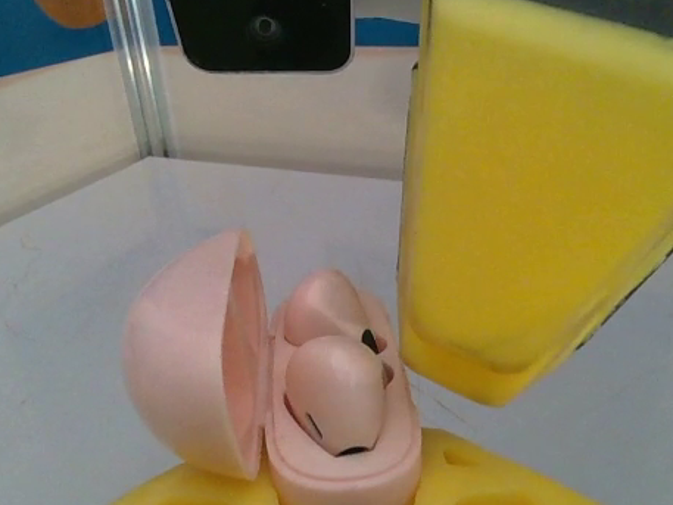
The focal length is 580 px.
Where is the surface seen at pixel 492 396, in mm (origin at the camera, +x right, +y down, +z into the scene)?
(19, 18, 71)

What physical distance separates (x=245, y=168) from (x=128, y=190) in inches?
5.13

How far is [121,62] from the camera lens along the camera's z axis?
2.365ft

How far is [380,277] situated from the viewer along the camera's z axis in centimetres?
43.3

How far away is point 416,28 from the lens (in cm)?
59.0

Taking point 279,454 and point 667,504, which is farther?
point 667,504

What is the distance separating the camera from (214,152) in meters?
0.76

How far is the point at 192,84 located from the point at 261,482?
0.73 m

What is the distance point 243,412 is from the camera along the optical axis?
0.07 metres

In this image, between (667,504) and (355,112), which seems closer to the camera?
(667,504)

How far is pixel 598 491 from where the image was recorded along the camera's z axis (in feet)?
0.83

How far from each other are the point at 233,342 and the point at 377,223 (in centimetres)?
44.4

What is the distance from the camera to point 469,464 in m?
0.08

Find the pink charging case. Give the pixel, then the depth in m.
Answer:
[343, 495], 0.067 m

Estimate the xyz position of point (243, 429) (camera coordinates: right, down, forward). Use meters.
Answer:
(-0.011, 0.022, 0.071)

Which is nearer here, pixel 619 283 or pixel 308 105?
pixel 619 283

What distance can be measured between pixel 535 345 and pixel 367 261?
39.5cm

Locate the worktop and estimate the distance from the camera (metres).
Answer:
(3, 386), 0.347 metres

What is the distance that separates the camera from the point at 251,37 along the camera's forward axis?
0.14m
